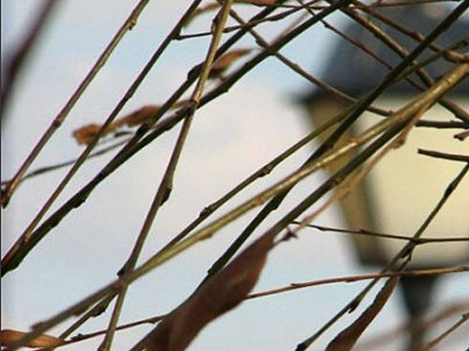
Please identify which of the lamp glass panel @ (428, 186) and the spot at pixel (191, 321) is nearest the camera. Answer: the spot at pixel (191, 321)
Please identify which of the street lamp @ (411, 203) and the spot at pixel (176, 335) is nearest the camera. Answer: the spot at pixel (176, 335)
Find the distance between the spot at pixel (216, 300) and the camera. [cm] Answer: 180.9 cm
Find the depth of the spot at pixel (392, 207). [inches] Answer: 163.3 in
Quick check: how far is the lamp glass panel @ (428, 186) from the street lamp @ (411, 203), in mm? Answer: 48 mm
